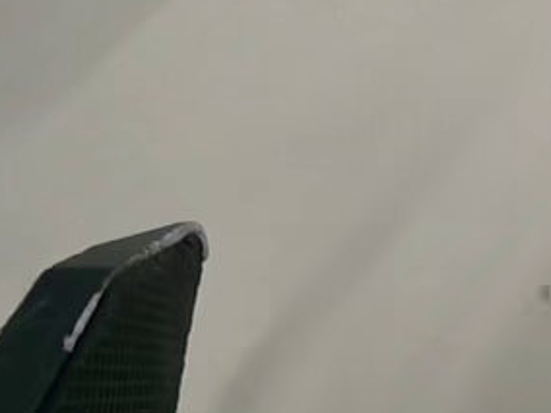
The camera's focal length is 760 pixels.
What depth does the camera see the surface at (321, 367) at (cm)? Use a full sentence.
The distance from the camera to the surface at (321, 367) is 15.4cm.
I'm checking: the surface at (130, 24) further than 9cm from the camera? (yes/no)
Yes.
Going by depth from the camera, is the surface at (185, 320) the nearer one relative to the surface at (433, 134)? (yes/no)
Yes.
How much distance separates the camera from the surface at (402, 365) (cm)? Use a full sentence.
Along the camera's viewing axis, the surface at (402, 365) is 15.6cm out.
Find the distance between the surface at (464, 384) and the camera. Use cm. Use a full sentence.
The estimated depth of the surface at (464, 384) from the camera is 15.5cm.
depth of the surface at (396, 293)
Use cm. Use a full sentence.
The range from the camera to the surface at (396, 293) is 16.3cm.
